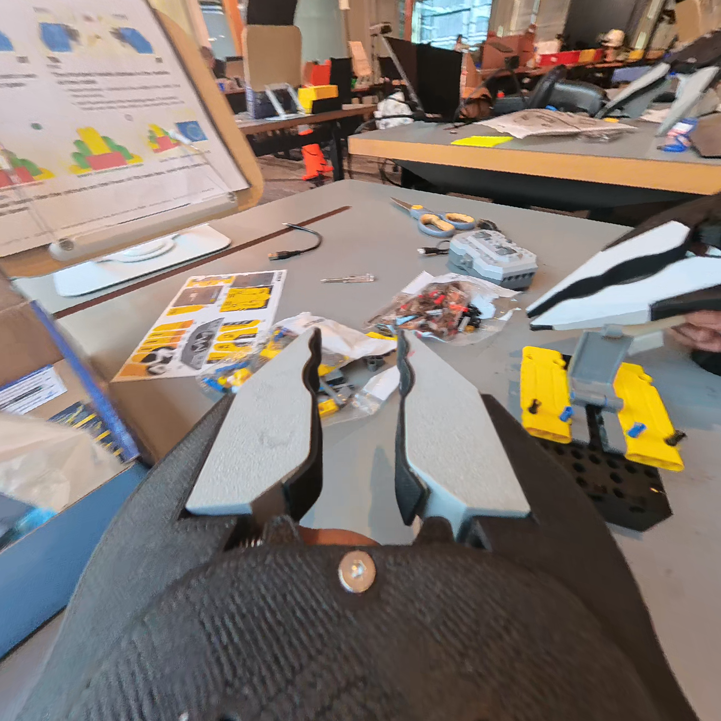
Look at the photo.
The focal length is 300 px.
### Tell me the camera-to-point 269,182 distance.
3484 mm

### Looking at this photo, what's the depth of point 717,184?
363 mm

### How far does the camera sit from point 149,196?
352 mm

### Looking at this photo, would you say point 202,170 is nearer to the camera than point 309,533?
No

